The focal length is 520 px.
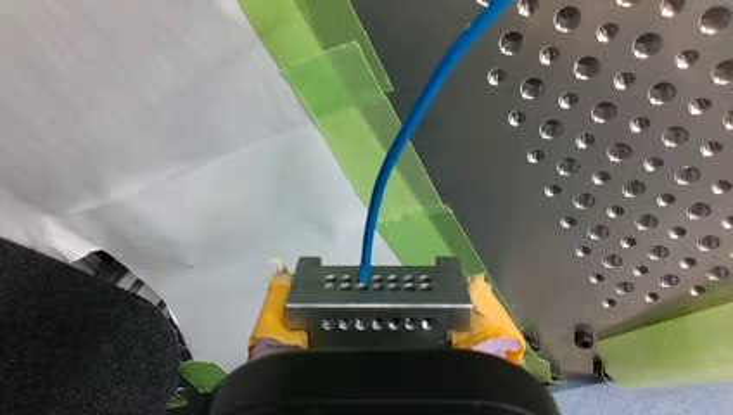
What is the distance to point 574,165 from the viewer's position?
218 millimetres

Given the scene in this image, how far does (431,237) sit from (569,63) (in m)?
0.111

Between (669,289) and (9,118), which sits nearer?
(669,289)

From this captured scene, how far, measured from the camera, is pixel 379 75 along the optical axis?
21.3cm

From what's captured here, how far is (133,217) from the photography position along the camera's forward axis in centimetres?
35.9

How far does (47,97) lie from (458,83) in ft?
0.765

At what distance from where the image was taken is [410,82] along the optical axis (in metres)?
0.212

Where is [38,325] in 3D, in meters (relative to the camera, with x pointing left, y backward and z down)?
(0.256, -0.405, 0.080)

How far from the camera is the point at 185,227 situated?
0.340 meters

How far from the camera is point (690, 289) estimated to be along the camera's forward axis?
9.81 inches

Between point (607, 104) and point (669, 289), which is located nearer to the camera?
point (607, 104)

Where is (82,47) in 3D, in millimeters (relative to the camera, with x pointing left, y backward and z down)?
(141, -257, -86)

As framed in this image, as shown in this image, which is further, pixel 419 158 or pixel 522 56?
pixel 419 158

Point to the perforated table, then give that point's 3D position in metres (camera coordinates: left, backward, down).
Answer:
(607, 173), at (-0.100, -0.218, -0.020)

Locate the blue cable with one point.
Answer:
(382, 178)

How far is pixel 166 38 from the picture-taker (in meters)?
0.236

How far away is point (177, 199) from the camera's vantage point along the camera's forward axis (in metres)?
0.321

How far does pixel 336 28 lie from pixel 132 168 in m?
0.179

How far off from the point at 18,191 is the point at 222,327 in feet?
0.582
